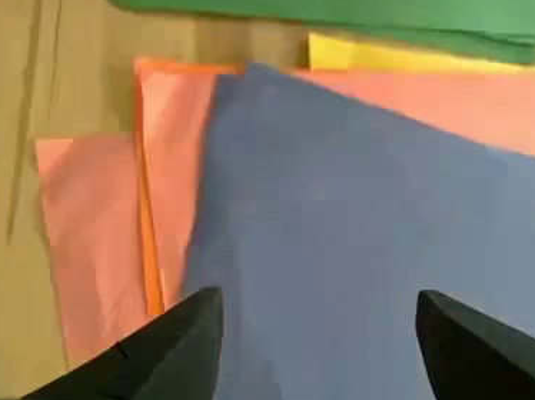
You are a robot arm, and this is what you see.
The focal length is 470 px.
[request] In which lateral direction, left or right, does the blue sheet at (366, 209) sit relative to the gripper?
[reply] right
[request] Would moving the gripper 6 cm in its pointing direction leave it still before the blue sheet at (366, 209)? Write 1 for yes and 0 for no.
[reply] 1
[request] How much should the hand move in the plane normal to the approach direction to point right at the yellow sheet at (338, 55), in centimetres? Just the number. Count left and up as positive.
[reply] [-2.1, 5.7]
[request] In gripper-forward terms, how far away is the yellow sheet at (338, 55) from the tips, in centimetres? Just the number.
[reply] 17.3
